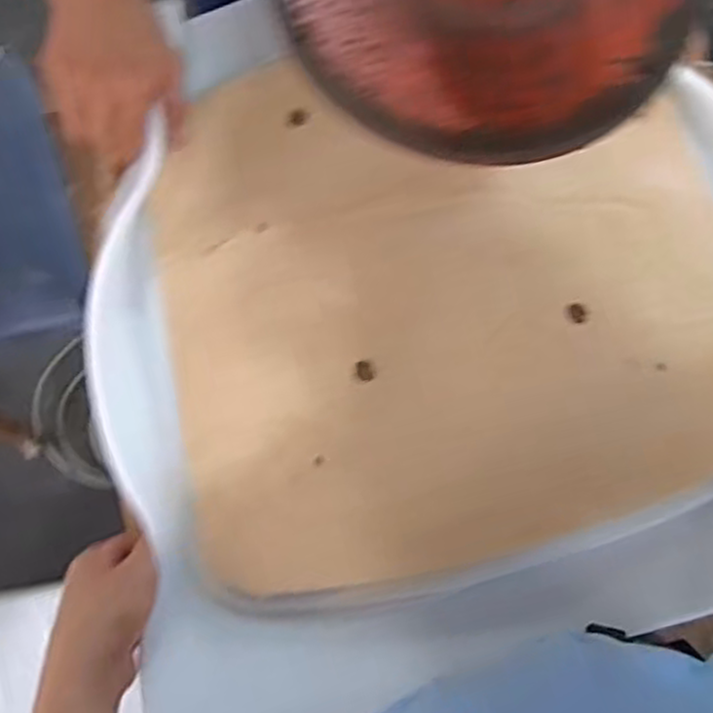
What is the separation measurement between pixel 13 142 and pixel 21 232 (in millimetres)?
131

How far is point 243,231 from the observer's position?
0.60 meters

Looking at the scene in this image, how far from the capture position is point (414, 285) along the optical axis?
22.28 inches

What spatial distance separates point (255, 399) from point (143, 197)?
185 mm

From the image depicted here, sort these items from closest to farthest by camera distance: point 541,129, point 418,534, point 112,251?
point 541,129 < point 418,534 < point 112,251

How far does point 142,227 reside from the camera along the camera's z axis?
0.61 meters

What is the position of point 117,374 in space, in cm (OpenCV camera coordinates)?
(-18.0, 1.4, 58.9)

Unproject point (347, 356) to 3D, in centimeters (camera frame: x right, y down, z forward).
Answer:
(-0.4, 0.0, 57.1)

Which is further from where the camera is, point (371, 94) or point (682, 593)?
point (682, 593)

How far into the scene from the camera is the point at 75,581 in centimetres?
55.1

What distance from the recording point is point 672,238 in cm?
56.5

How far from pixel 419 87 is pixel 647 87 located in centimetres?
7.4

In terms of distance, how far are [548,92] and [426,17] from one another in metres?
0.05

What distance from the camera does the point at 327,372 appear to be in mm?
571

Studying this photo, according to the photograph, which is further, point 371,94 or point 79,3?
point 79,3

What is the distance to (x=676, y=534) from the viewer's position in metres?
0.55

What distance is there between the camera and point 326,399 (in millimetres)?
568

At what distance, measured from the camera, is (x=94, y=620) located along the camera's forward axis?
1.683ft

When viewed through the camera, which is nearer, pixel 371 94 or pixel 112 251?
pixel 371 94

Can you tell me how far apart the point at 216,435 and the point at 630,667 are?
1.104 feet

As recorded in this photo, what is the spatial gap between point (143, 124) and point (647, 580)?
52.9 cm

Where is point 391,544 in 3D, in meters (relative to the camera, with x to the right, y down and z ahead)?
(0.028, 0.139, 0.542)

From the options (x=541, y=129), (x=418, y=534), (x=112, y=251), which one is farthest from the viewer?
(x=112, y=251)
